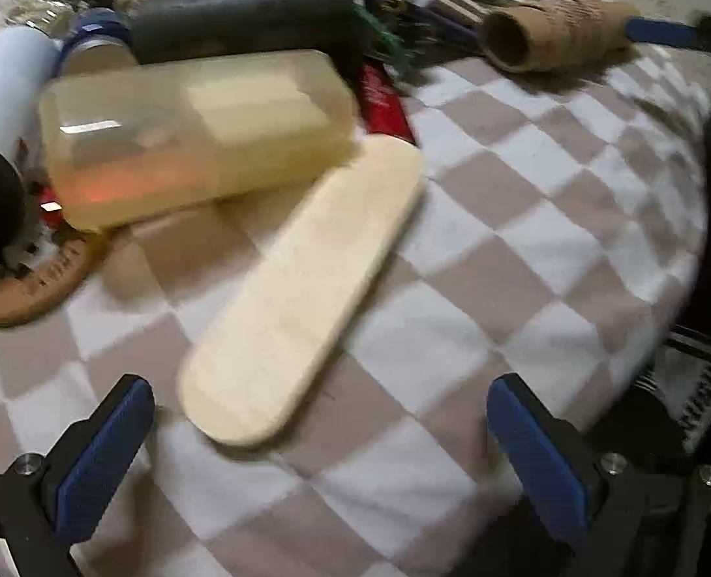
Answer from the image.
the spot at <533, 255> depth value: 15 centimeters.
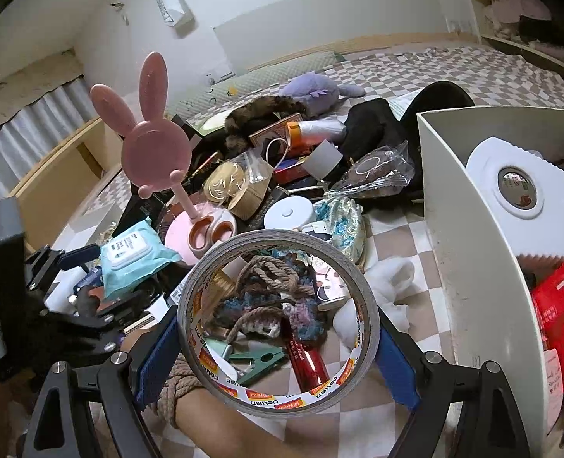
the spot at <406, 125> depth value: 26 centimeters.
